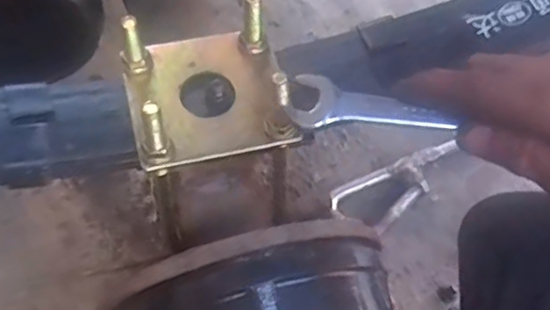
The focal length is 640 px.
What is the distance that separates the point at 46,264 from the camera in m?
0.645

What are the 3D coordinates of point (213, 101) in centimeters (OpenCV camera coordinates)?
(-3.3, -2.9, 33.9)

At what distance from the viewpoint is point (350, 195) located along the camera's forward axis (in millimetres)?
722

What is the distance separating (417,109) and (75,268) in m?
0.456

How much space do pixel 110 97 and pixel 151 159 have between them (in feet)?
0.158

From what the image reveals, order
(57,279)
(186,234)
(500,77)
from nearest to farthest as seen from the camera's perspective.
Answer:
(500,77), (186,234), (57,279)

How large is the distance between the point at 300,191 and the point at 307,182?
12 millimetres

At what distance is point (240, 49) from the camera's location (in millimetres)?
360

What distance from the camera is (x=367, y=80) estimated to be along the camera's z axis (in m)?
0.358

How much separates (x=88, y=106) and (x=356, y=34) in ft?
0.511

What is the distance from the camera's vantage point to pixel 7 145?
30.7 cm

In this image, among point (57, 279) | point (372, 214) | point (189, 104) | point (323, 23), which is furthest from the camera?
point (323, 23)

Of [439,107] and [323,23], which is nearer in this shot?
[439,107]

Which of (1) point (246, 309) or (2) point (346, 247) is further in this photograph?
(2) point (346, 247)

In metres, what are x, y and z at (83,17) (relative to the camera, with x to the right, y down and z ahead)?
(-0.135, -0.097, 0.438)

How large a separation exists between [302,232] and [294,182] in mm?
374

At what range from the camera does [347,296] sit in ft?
1.171

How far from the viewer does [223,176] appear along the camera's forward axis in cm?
39.9

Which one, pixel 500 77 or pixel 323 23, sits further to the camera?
pixel 323 23

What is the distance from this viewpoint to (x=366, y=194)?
0.724 m

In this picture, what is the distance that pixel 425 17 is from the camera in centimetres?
37.2

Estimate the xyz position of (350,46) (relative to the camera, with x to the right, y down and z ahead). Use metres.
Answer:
(0.042, -0.062, 0.366)

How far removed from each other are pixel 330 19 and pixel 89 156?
0.542m
